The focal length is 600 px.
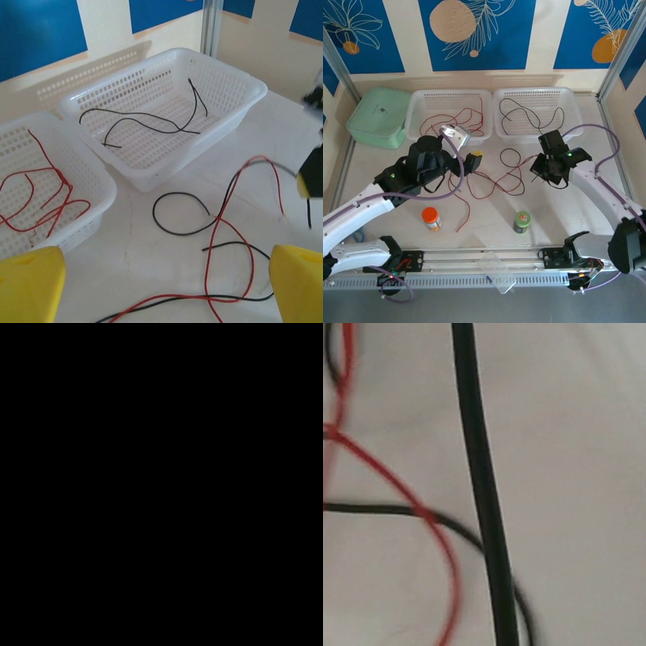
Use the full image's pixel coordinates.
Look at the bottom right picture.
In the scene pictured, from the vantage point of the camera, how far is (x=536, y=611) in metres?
0.215

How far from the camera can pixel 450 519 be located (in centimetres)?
22.1

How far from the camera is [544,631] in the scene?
0.704ft

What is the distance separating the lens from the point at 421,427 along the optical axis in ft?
0.721

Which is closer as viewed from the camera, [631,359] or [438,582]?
[631,359]

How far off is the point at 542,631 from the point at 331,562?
3.50 inches

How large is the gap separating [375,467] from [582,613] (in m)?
0.093

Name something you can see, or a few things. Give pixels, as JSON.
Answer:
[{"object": "black cable", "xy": [478, 472]}]

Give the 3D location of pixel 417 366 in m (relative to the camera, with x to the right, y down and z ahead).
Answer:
(-0.024, -0.042, 0.217)

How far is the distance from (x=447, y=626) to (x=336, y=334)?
0.384 ft

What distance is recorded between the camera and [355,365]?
22.5 centimetres

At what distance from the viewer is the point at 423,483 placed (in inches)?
8.78

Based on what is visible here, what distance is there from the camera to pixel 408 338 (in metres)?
0.217

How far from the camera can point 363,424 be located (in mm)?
228

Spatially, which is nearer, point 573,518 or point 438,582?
point 573,518

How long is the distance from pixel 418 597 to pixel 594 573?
6.9cm

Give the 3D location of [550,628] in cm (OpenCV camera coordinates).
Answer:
(2.4, 5.2, 21.4)
